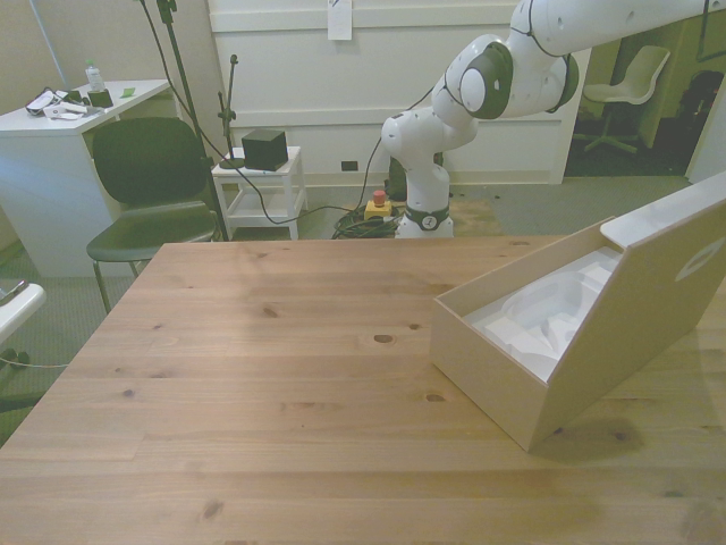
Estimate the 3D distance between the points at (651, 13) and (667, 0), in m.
0.02
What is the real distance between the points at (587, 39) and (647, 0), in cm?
7.5
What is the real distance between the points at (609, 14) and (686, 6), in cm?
9.1
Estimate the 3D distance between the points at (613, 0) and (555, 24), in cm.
7.6
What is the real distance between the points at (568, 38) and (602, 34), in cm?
4.4
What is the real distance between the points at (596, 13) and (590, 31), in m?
0.02
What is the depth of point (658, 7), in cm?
57.1
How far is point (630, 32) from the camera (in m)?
0.60
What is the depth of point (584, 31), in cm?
60.5
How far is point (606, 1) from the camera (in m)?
0.57
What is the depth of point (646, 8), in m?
0.57
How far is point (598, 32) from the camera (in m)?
0.60
